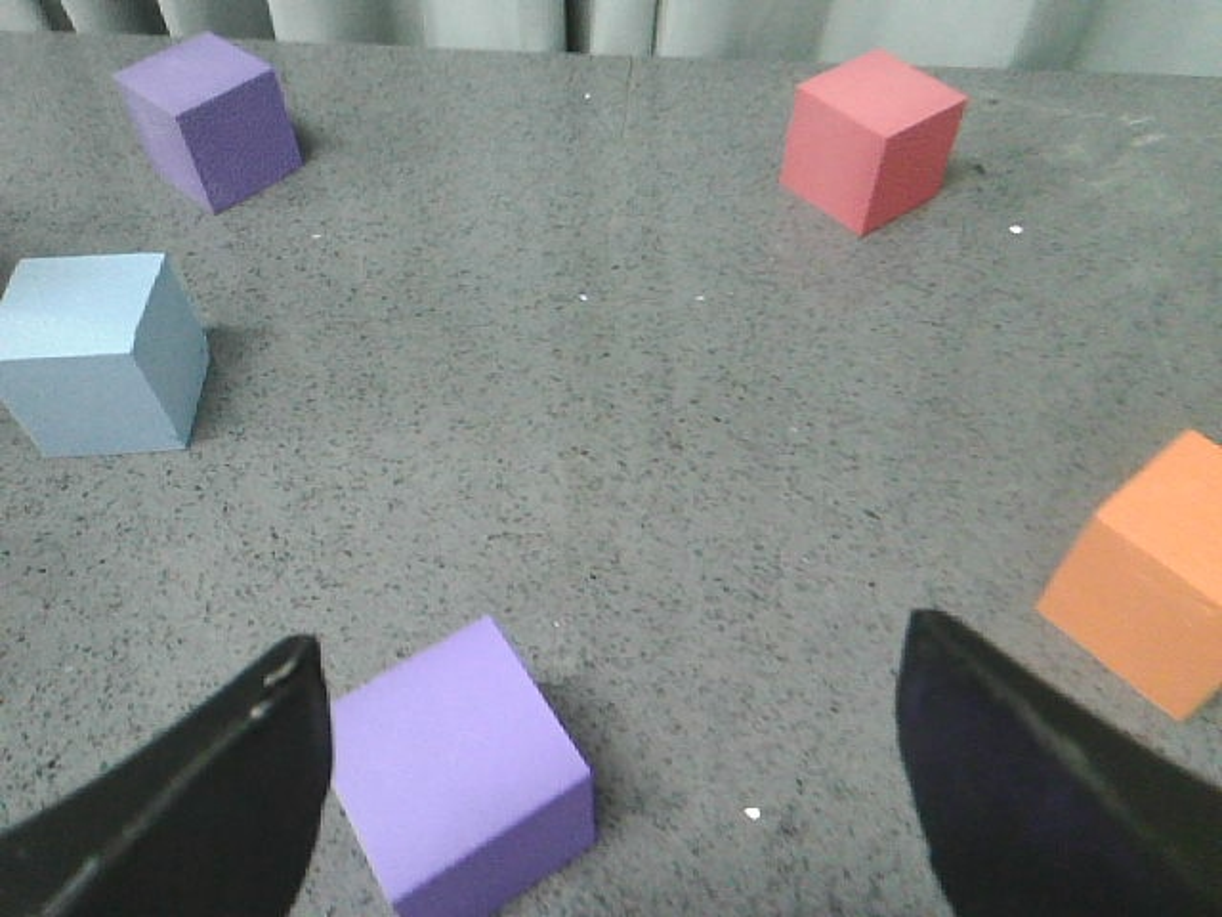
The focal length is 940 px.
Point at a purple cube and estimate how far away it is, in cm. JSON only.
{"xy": [461, 772], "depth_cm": 25.8}
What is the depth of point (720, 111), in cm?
57.6
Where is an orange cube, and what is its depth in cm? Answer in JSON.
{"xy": [1144, 575], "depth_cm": 30.6}
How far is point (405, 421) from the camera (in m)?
0.418
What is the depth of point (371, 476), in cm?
39.8
